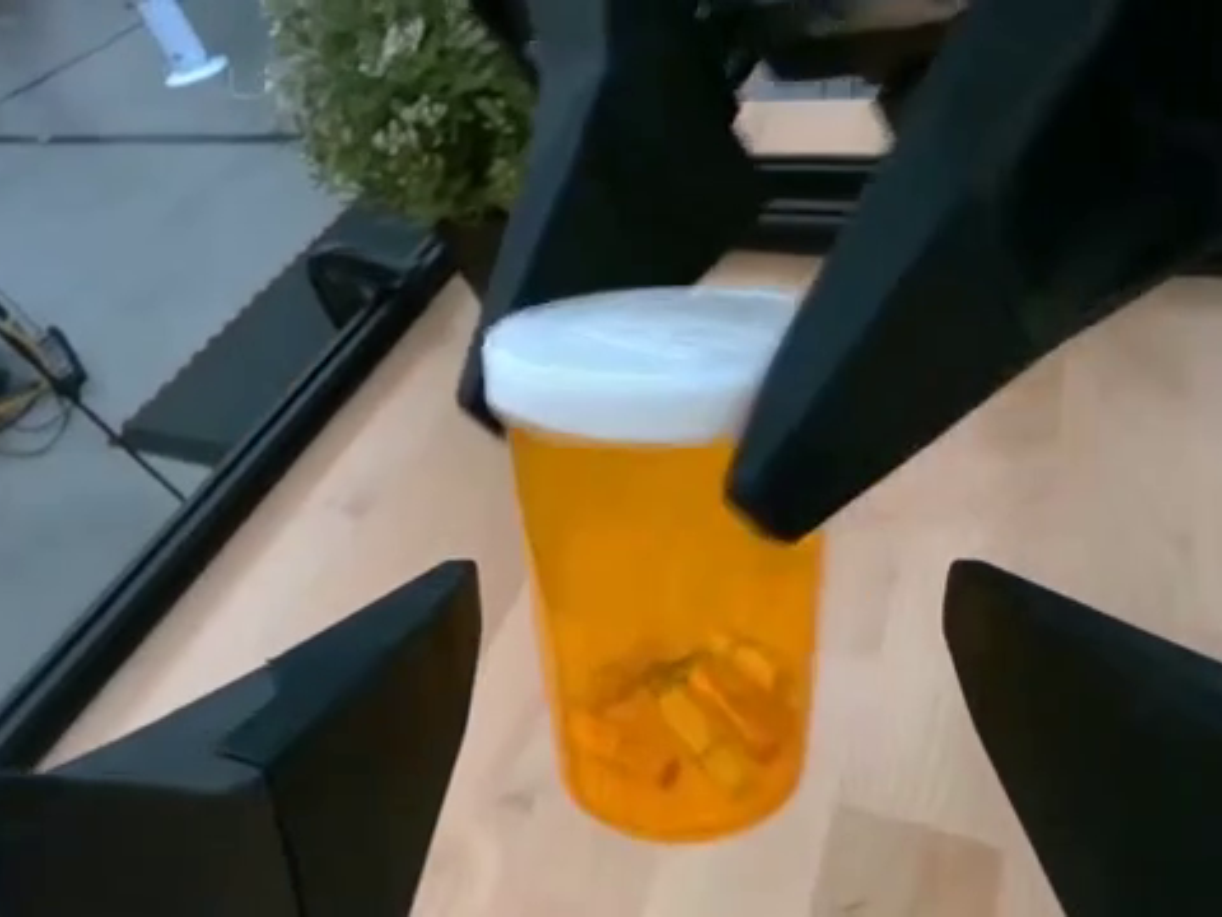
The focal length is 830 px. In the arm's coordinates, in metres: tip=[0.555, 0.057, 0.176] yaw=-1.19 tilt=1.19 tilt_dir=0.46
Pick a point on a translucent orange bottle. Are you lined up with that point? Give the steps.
Translucent orange bottle: pixel (663, 599)
Where the gripper would land if lowered straight down: (714, 611)
Error right in the image ≈ -0.005 m
Error up in the image ≈ -0.010 m
Image right, in the arm's axes = (cos(yaw), sin(yaw)) = (cos(-1.19), sin(-1.19)) = (0.372, -0.928)
Image up, in the arm's axes = (-sin(yaw), cos(yaw)) = (0.928, 0.372)
Move = error right × image right + error up × image up = -0.005 × (0.372, -0.928) + (-0.010) × (0.928, 0.372) = (-0.011, 0.001) m
Goal = tip + move = (0.555, 0.057) + (-0.011, 0.001) = (0.544, 0.058) m
Distance to move = √((-0.011)² + 0.001²) = 0.011 m
Lined up (within 0.02 m)? 0.011 < 0.02, so yes
